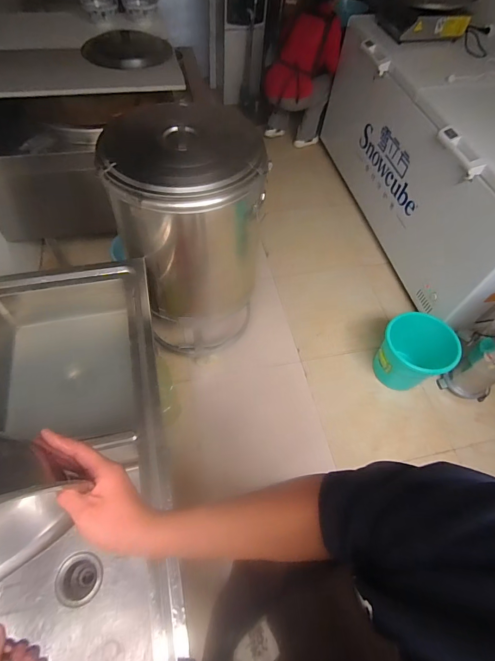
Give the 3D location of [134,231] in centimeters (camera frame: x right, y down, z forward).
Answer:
(-38.5, -33.7, 119.7)

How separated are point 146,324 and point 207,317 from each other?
20.32 inches

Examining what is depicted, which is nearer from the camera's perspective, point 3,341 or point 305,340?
point 3,341

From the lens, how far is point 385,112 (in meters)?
2.109

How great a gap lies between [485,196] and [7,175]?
2080 mm

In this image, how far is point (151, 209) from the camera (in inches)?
40.45

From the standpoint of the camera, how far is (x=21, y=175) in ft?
5.073

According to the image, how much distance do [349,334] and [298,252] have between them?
86.8 cm

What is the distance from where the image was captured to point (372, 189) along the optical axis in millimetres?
2351

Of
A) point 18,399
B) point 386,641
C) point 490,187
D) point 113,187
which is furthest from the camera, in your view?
point 490,187

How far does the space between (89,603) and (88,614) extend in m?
0.023

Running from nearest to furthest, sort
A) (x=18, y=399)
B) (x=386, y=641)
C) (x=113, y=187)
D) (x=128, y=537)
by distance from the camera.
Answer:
(x=386, y=641) → (x=128, y=537) → (x=113, y=187) → (x=18, y=399)

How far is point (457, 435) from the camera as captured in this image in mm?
1772

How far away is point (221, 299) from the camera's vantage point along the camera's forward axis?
1.509m

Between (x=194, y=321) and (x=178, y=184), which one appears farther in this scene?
(x=194, y=321)

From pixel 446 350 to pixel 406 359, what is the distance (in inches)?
7.64

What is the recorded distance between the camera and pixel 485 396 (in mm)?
1813

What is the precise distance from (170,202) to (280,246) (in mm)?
1732

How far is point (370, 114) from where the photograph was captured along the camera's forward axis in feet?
7.318

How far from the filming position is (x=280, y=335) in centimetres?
192.4

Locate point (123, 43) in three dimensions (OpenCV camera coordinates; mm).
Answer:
(-545, -1262, 1550)

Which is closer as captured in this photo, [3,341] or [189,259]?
[3,341]

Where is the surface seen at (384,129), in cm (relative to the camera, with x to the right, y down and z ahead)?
(83.1, -121.9, 214.3)
